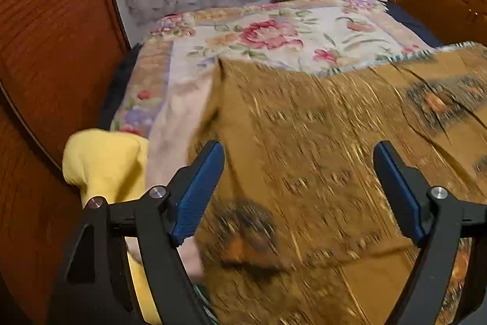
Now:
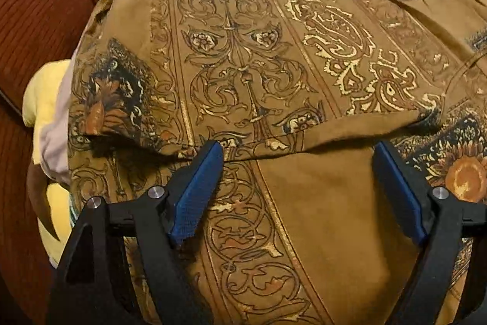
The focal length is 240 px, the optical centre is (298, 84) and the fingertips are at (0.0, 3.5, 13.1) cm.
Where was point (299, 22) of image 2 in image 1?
[362, 165]
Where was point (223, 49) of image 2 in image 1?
[314, 191]
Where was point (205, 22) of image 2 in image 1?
[297, 169]
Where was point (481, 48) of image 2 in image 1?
[482, 170]
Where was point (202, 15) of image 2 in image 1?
[294, 162]
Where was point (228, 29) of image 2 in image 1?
[315, 174]
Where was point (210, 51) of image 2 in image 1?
[305, 193]
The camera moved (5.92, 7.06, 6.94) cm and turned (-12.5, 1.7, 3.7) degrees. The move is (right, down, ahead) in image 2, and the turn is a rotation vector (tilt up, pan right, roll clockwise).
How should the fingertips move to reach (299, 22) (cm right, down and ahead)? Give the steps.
Same point in image 1: (362, 165)
Lens distortion: too large to triangulate
Depth ≈ 16.5 cm
Right of the camera = (x − centre x) × depth ÷ focal length = (299 − 298) × 16.5 ÷ 240 = 0.1 cm
Down from the camera = (y − centre y) × depth ÷ focal length = (22 − 84) × 16.5 ÷ 240 = -4.3 cm
Offset = (right, down, depth) − fingertips = (0.1, -4.3, 16.5) − (0.0, 3.5, 13.1) = (0.1, -7.8, 3.4) cm
Between the fingers? no
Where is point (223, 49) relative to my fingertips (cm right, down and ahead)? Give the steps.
Same point in image 1: (314, 191)
Lens distortion: small
Without the rotation = (314, 191) rotated by (12.5, -1.7, -3.7) degrees = (311, 132)
Shift in x = 311 − 223 = 88 px
Pixels from centre = 311 − 298 = 13 px
Depth = (focal length × move right − pixels from centre × move ahead) ÷ shift = (240 × 5.92 − 13 × 6.94) ÷ 88 = (1420.8 − 90.22) ÷ 88 = 1330.58 ÷ 88 = 15.1 cm
Right of the camera ≈ -4.9 cm
Down from the camera ≈ -2.3 cm
Offset = (right, down, depth) − fingertips = (-4.9, -2.3, 15.1) − (0.0, 3.5, 13.1) = (-4.9, -5.8, 2.0) cm
Between the fingers? no
